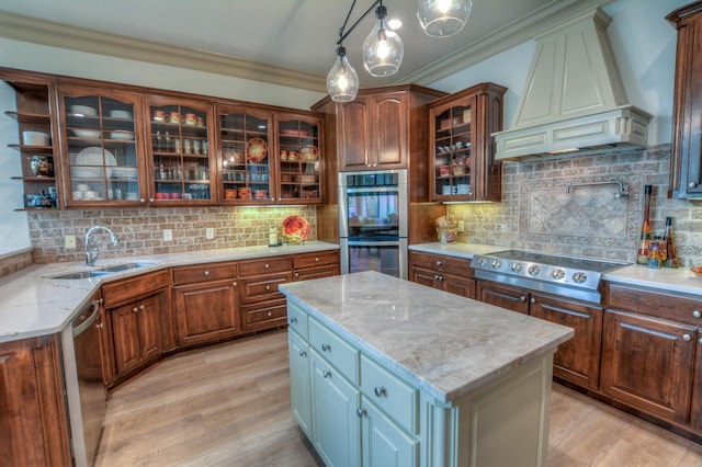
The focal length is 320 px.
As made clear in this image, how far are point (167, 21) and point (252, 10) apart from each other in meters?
0.79

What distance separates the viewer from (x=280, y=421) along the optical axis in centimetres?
212

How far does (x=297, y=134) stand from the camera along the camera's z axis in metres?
3.88

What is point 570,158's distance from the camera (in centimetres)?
280

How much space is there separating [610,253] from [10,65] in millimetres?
5245

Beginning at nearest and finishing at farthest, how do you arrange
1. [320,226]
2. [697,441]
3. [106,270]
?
[697,441], [106,270], [320,226]

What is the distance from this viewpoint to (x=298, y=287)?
1.96 m

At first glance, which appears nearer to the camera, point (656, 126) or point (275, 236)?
point (656, 126)

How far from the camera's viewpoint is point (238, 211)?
381 centimetres

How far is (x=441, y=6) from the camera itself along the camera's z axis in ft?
4.25

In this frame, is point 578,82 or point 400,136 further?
point 400,136

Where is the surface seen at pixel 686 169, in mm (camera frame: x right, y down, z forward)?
(2086, -399, 2004)

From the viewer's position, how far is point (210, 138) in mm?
3346

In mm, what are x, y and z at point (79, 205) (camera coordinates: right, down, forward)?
(-2352, -242, 2789)

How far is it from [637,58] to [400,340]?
2.86 m

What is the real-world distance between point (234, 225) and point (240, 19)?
2076mm

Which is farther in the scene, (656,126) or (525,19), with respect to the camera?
(525,19)

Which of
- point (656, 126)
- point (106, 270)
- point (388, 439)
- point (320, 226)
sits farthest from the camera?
point (320, 226)

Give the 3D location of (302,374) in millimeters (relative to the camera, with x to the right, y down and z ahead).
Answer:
(-276, 796, 1817)

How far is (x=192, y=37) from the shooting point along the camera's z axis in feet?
10.1

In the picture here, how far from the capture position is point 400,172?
3.54m

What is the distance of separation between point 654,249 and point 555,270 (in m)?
0.66

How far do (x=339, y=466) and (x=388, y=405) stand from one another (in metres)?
0.64
